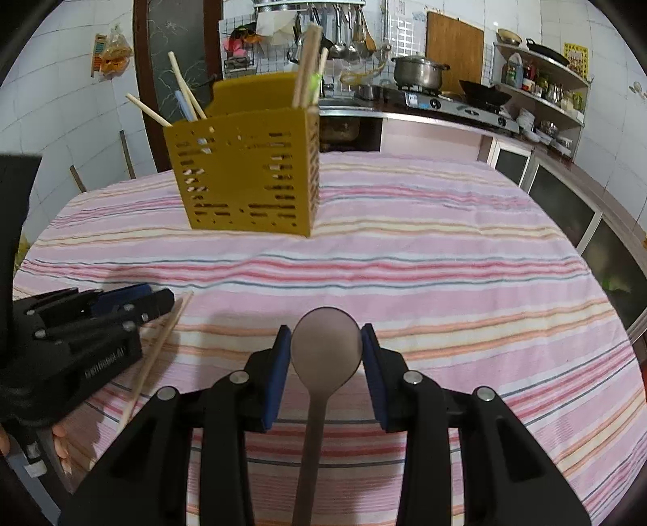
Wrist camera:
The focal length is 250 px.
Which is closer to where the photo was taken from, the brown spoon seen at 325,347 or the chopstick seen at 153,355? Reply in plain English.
The brown spoon is nearer the lens.
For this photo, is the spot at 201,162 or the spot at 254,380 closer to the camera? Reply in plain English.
That's the spot at 254,380.
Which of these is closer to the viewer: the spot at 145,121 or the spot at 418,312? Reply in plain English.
The spot at 418,312 sits closer.
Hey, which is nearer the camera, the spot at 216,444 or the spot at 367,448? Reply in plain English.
The spot at 216,444 is nearer.
